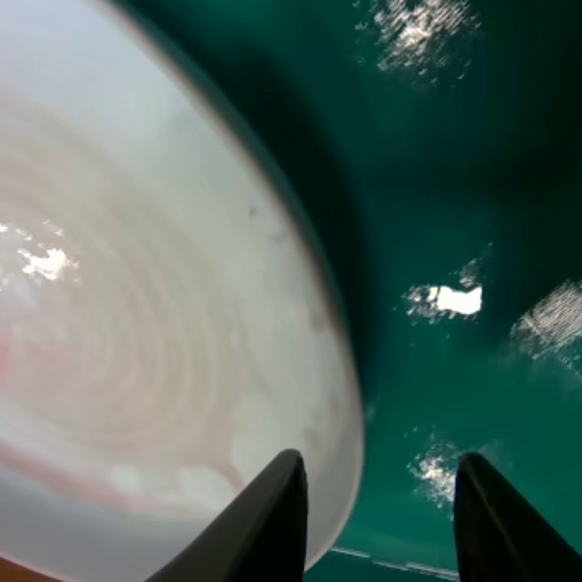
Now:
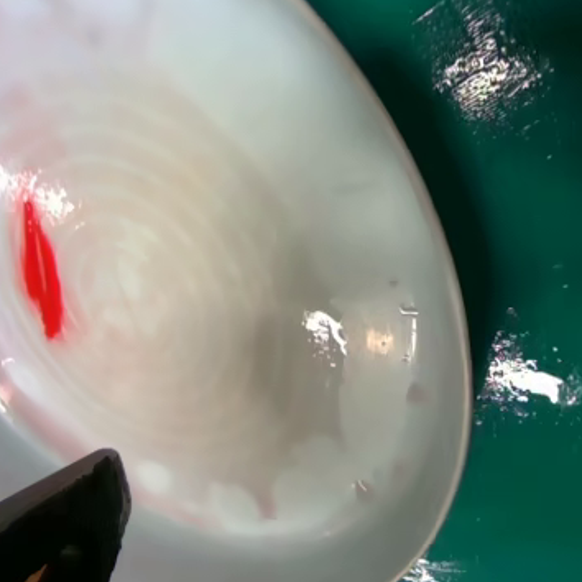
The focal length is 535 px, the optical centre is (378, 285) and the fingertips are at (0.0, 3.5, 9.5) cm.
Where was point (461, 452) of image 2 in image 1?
[354, 380]
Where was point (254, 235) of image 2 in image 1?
[121, 218]
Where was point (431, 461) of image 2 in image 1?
[349, 389]
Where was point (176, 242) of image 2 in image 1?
[50, 243]
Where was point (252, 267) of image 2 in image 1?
[128, 246]
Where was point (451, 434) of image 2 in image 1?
[347, 360]
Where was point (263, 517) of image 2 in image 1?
[235, 487]
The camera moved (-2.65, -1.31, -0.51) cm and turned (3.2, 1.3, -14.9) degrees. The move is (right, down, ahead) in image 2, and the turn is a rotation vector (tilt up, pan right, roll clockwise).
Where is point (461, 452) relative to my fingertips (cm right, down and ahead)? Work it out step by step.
Match in image 1: (354, 380)
Lens distortion: small
With the camera's turn undone = (354, 380) rotated by (-3.2, -1.3, 14.9) degrees = (314, 400)
Parallax in x = 314 - 461 = -147 px
Pixels from centre = 314 - 378 = -64 px
Depth = (focal length * move right - pixels from centre * move ahead) / parallax = (535 * (-2.65) - (-64) * (-0.51)) / (-147) = (-1417.75 - 32.64) / (-147) = -1450.39 / (-147) = 9.9 cm
Right of the camera = (x - centre x) * depth / focal length = (461 - 378) * 9.9 / 535 = 1.5 cm
Down from the camera = (y - centre y) * depth / focal length = (452 - 285) * 9.9 / 535 = 3.1 cm
Offset = (right, down, depth) - fingertips = (1.5, 3.1, 9.9) - (0.0, 3.5, 9.5) = (1.5, -0.4, 0.4) cm
Between the fingers? maybe
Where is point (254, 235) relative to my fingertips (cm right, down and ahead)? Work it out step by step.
Match in image 1: (121, 218)
Lens distortion: small
With the camera's turn undone = (121, 218) rotated by (-3.2, -1.3, 14.9) degrees = (131, 182)
Parallax in x = 131 - 254 = -123 px
Pixels from centre = 131 - 378 = -247 px
Depth = (focal length * move right - pixels from centre * move ahead) / parallax = (535 * (-2.65) - (-247) * (-0.51)) / (-123) = (-1417.75 - 125.97) / (-123) = -1543.72 / (-123) = 12.6 cm
Right of the camera = (x - centre x) * depth / focal length = (254 - 378) * 12.6 / 535 = -2.9 cm
Down from the camera = (y - centre y) * depth / focal length = (235 - 285) * 12.6 / 535 = -1.2 cm
Offset = (right, down, depth) - fingertips = (-2.9, -1.2, 12.6) - (0.0, 3.5, 9.5) = (-2.9, -4.7, 3.1) cm
Between the fingers? no
